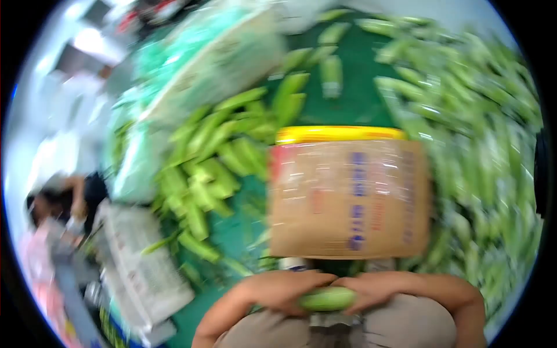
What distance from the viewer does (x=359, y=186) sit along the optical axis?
1.282ft

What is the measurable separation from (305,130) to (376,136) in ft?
0.790

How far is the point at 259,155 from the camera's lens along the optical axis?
0.685 meters

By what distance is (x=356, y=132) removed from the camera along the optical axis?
53.2 centimetres

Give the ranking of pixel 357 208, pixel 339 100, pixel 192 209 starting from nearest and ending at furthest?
pixel 357 208 < pixel 339 100 < pixel 192 209

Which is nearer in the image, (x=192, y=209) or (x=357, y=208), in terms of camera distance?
(x=357, y=208)

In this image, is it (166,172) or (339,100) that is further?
(166,172)

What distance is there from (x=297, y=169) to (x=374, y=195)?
7.95 inches

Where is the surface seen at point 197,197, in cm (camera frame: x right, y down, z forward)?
(-33.6, 10.0, 70.5)

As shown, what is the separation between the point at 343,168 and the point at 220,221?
536mm

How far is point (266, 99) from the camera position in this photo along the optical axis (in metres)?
0.695

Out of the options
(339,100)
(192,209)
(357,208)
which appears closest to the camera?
(357,208)

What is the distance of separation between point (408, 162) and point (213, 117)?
703 millimetres

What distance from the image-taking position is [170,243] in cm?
76.4

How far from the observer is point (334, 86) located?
651 millimetres

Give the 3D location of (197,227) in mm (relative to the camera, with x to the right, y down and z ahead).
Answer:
(-346, 237, 707)

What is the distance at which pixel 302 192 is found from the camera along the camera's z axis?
0.429 meters

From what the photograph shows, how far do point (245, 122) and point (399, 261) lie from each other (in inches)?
30.49

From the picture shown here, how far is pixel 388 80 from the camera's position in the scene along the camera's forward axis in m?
0.526

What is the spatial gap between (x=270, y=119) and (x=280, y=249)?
0.480 meters

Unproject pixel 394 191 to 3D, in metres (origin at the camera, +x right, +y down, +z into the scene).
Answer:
(0.282, 0.041, 0.358)

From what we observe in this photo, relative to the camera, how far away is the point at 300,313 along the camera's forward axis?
264mm
